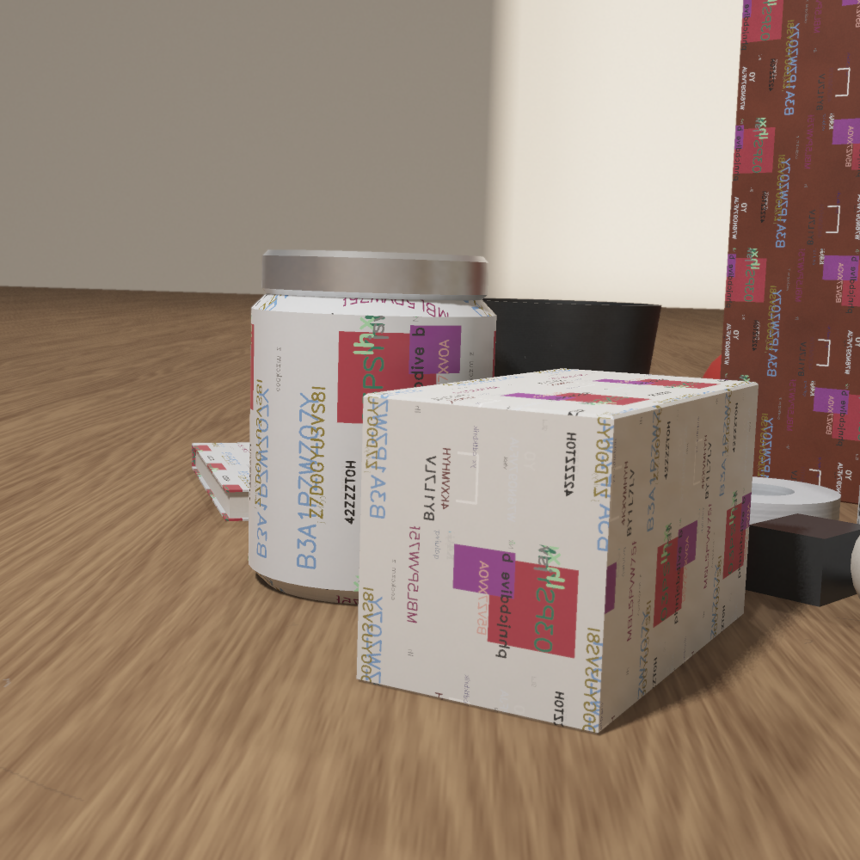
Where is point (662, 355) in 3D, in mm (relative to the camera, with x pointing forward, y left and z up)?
(1794, -340, 109)

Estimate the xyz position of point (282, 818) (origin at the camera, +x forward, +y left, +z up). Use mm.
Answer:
(246, 30, -78)

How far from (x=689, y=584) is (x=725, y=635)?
0.044 metres

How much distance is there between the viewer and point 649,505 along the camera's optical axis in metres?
0.313

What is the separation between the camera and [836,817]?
25.5 cm

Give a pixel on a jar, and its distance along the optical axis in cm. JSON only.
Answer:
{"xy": [321, 383], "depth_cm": 39.3}

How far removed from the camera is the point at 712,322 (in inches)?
131.97

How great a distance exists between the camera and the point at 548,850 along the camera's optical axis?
0.773ft

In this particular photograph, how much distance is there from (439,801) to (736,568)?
0.171 metres

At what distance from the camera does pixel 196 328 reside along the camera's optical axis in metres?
2.136

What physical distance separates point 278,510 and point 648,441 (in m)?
0.146

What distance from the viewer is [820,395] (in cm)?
62.8

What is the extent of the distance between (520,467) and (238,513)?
259 mm

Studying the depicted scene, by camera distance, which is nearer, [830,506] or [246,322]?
[830,506]

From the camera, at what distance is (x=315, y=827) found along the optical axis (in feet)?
0.795

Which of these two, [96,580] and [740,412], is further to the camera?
[96,580]

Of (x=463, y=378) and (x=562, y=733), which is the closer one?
(x=562, y=733)

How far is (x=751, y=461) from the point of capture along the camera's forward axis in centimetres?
39.7
